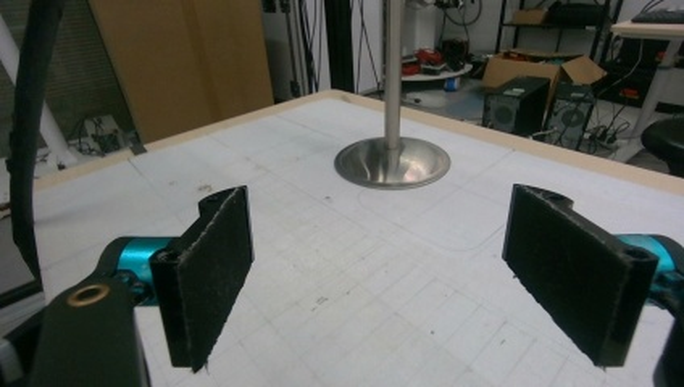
Query: Work out how far the spot at pixel 231,18 is from the camera's viewpoint. Tell me briefly.
Result: I'd say 1.75 m.
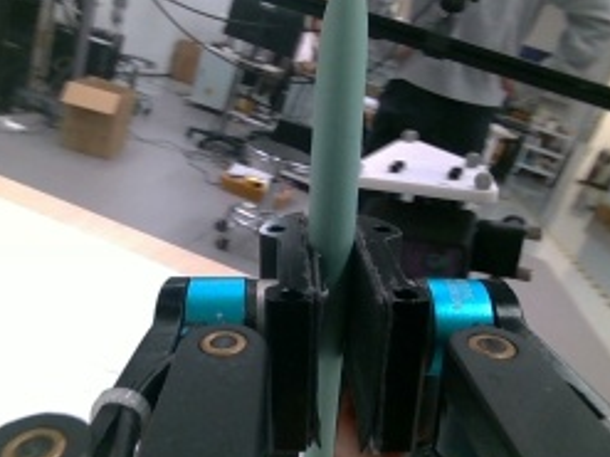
Query: Work out how far the spot at pixel 255,67 is from the camera's viewpoint. Tell me briefly.
Result: I'd say 3.87 m.
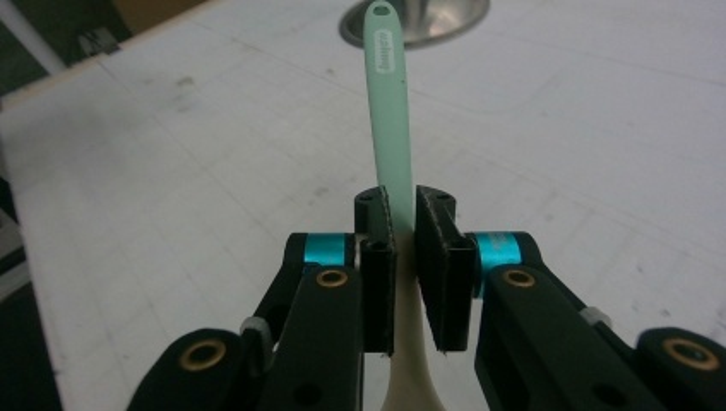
Query: Work out how far the spot at pixel 319,28 is from the camera's viewpoint. Tell me briefly.
Result: I'd say 0.39 m.
